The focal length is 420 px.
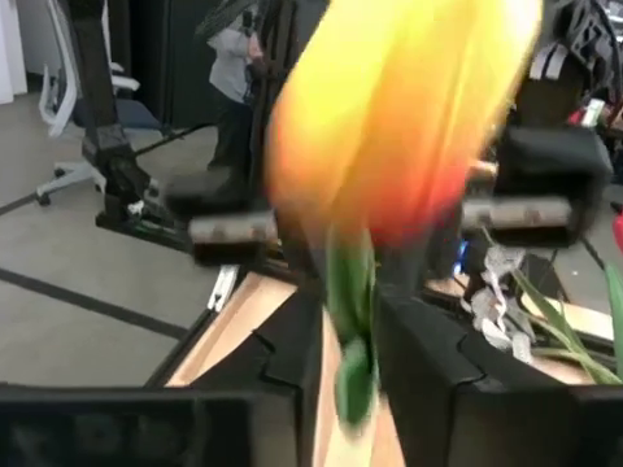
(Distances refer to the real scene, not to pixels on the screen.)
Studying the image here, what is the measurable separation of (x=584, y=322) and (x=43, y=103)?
2623 millimetres

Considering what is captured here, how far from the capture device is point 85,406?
0.04m

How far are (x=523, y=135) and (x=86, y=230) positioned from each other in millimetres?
2384

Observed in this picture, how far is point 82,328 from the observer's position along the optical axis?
161.3 centimetres

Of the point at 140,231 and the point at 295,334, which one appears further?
the point at 140,231

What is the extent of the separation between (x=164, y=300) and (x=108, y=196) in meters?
1.23

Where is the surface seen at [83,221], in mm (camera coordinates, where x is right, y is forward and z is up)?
(-1223, 2269, 67)

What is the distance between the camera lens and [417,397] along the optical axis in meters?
0.07

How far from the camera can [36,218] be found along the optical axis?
87.30 inches

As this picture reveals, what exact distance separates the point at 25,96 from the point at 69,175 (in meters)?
2.18

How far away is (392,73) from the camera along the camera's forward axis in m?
0.09

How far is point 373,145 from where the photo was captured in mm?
92

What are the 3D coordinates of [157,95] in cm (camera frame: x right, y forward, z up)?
(-126.8, 347.4, 114.2)

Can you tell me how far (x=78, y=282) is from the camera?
6.033 ft

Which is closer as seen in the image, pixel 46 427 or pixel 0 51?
pixel 46 427

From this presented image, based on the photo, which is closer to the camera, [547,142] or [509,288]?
[547,142]

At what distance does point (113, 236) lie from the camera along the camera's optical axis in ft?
7.21

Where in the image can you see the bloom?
(400, 117)
